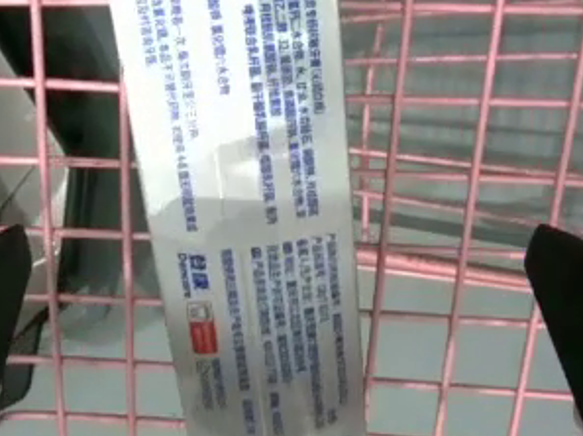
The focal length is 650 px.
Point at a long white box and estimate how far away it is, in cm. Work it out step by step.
Position in the image: (238, 213)
Endpoints: (156, 255), (352, 241)
Span in pixels = sqrt((352 - 156)^2 + (255 - 241)^2) = 196 px
Actual span: about 3.9 cm
Depth = focal length * actual span / span in pixels = 650 * 3.9 / 196 = 12.9 cm
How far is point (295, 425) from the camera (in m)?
0.138
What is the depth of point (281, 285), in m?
0.127
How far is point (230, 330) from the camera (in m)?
0.131
